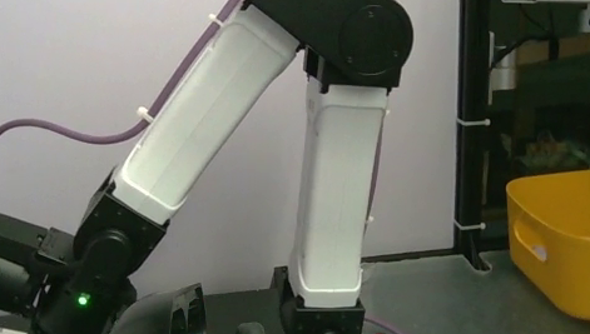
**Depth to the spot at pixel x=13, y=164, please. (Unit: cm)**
74.5

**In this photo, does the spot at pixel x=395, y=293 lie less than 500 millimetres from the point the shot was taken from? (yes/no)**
no

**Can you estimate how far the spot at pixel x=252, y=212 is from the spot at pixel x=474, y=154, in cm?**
33.2

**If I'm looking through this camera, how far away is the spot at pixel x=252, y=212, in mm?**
813

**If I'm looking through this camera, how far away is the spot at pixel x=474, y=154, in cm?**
80.0

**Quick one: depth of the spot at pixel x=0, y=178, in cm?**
74.9

